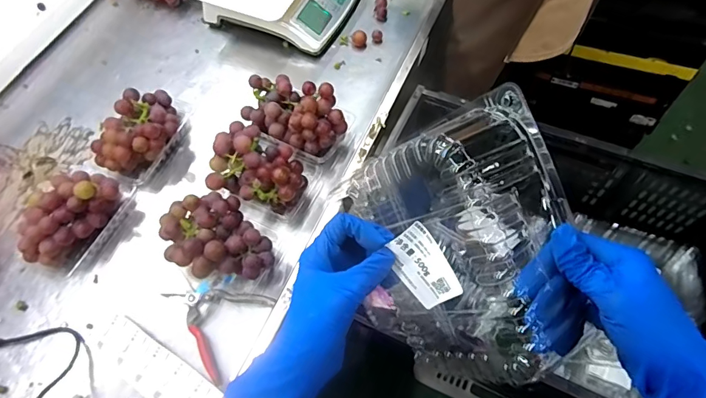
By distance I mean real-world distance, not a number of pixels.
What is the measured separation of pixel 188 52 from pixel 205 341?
59.1cm

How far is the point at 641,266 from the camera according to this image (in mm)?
264

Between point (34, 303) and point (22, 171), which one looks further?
point (22, 171)

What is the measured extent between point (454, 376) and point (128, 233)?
98.4 centimetres

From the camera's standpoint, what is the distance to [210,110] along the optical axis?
31.65 inches

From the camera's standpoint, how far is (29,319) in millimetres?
633

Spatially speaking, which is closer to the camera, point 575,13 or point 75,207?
point 75,207

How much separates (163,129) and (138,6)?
1.479 feet

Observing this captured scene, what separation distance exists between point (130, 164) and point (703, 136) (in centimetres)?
218.5

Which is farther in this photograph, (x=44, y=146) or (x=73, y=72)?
(x=73, y=72)

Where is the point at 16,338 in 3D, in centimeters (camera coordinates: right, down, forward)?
(-48.9, 20.2, 61.9)

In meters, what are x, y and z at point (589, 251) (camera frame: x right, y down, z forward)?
(0.155, 0.034, 0.278)

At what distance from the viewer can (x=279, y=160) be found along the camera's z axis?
65.6cm

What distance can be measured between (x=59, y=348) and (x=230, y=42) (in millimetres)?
626

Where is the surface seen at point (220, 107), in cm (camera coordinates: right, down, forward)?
(-25.1, -17.4, 80.8)

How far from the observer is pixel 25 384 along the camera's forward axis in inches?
23.13

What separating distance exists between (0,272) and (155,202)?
253 millimetres

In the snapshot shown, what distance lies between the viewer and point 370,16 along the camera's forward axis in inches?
34.96

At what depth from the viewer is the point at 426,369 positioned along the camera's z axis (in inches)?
49.20

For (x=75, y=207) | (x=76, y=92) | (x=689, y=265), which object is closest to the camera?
(x=75, y=207)

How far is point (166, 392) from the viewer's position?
56.0cm

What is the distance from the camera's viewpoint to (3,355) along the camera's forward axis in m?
0.61

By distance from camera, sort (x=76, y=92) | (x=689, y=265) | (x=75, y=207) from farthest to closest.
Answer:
(x=76, y=92), (x=689, y=265), (x=75, y=207)
